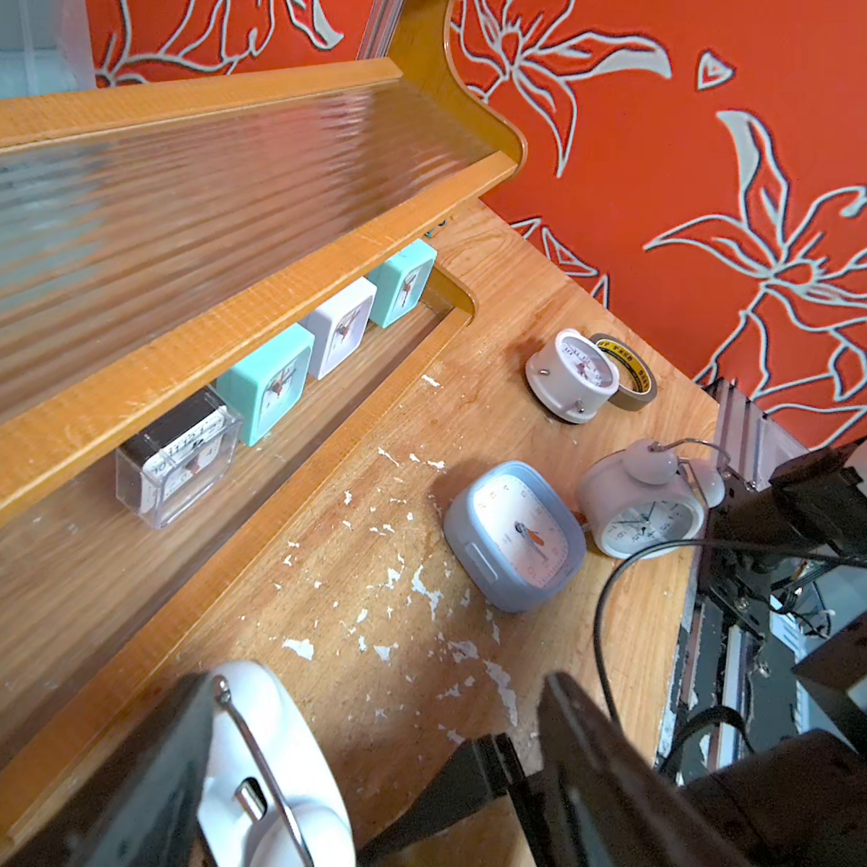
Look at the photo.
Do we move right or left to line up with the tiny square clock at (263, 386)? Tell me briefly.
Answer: Left for the tiny square clock at (263, 386).
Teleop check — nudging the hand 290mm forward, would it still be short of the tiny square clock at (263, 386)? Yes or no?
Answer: No.
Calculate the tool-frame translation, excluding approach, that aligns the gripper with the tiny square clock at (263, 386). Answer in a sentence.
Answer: Shift 62mm to the left and 24mm down.
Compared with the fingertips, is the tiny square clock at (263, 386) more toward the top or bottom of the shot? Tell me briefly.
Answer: The tiny square clock at (263, 386) is nearer the top of the shot than the fingertips.
